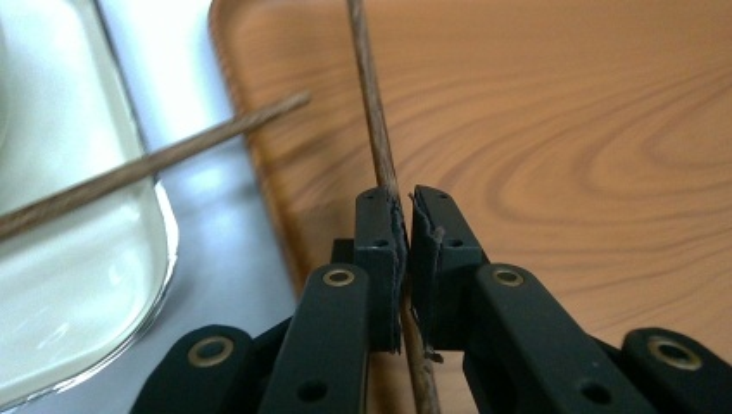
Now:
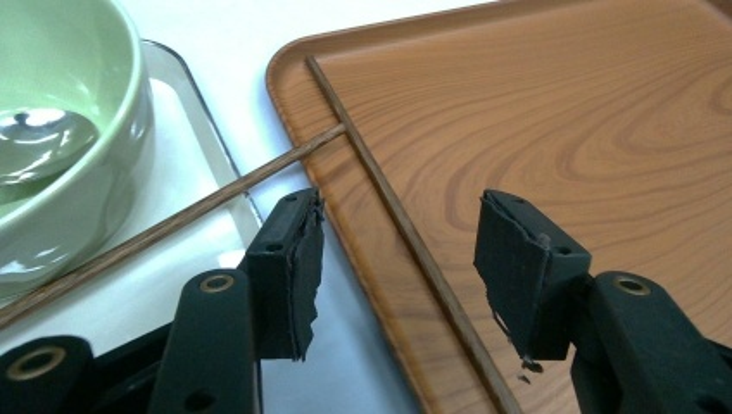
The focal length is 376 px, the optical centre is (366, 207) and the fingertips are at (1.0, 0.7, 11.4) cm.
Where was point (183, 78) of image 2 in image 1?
[87, 1]
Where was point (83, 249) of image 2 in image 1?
out of view
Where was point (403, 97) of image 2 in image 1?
[392, 64]
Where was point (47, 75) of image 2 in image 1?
out of view
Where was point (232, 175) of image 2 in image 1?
[136, 149]
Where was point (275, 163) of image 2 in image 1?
[201, 138]
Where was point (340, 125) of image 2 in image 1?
[304, 92]
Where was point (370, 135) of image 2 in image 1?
[344, 109]
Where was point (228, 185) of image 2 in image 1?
[126, 166]
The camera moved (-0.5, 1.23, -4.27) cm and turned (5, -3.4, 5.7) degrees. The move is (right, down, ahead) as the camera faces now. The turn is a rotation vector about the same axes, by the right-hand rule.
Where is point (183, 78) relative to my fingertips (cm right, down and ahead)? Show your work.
In image 1: (87, 1)
Lens distortion: small
Without the rotation = (87, 1) rotated by (-5, 3.4, -5.7) degrees = (114, 74)
Shift in x = 114 - 183 = -69 px
Pixels from centre = 114 - 366 = -252 px
Depth = (focal length * move right - pixels from centre * move ahead) / shift = (376 * (-0.5) - (-252) * (-4.27)) / (-69) = (-188 - 1076.04) / (-69) = -1264.04 / (-69) = 18.3 cm
Right of the camera = (x - centre x) * depth / focal length = (183 - 366) * 18.3 / 376 = -8.9 cm
Down from the camera = (y - centre y) * depth / focal length = (78 - 207) * 18.3 / 376 = -6.3 cm
Offset = (right, down, depth) - fingertips = (-8.9, -6.3, 18.3) - (1.0, 0.7, 11.4) = (-9.9, -7.0, 6.9) cm
Between the fingers? no
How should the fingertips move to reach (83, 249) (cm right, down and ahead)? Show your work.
In image 1: out of view, so can't triangulate
Depth by eye ~ 12.1 cm
Right of the camera = (x - centre x) * depth / focal length = (83 - 366) * 12.1 / 376 = -9.1 cm
Down from the camera = (y - centre y) * depth / focal length = (249 - 207) * 12.1 / 376 = 1.4 cm
Offset = (right, down, depth) - fingertips = (-9.1, 1.4, 12.1) - (1.0, 0.7, 11.4) = (-10.1, 0.7, 0.7) cm
Between the fingers? no
